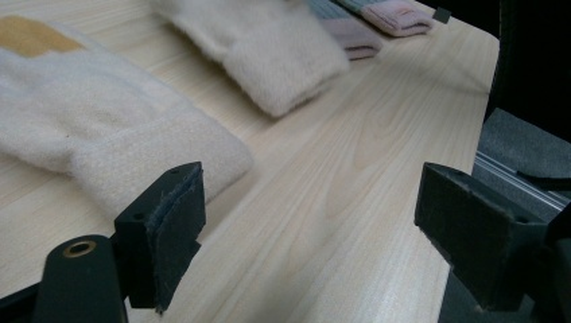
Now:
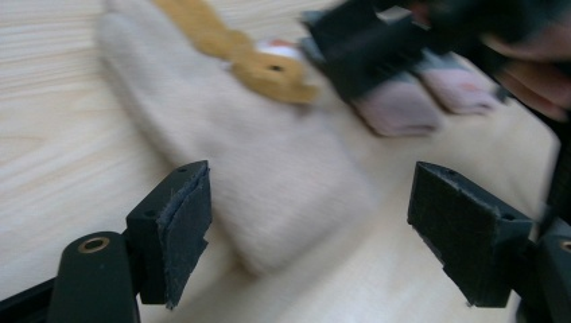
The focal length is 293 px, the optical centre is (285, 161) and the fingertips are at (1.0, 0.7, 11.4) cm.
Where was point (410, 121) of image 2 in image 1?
[352, 44]
